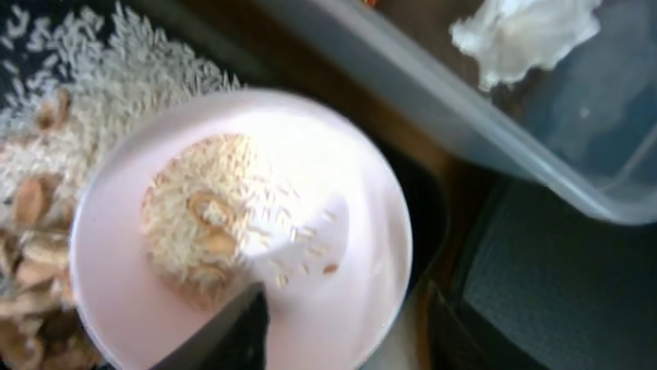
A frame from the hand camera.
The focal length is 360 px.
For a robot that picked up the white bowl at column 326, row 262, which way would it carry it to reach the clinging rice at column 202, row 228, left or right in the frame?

left

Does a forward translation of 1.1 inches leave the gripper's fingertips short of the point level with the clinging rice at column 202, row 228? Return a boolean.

True

